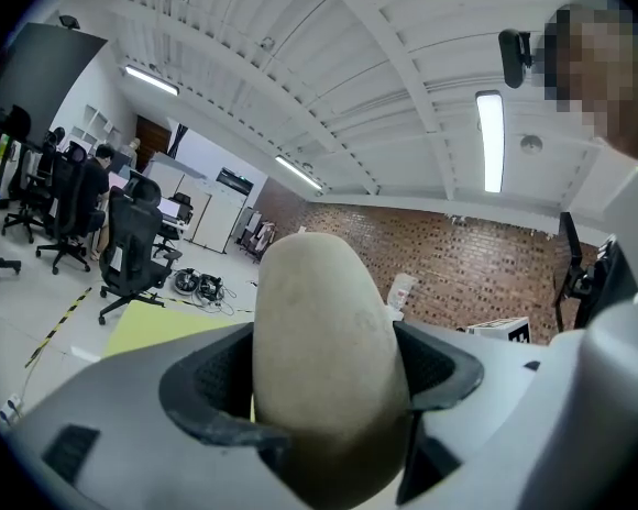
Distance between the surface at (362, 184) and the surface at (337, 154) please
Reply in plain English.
About 0.8 metres.
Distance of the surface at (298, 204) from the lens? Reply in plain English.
Looks like 5.1 metres.
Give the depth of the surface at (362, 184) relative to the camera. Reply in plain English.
It's roughly 2.9 metres from the lens.
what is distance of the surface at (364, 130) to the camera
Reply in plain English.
It's roughly 1.8 metres from the lens.
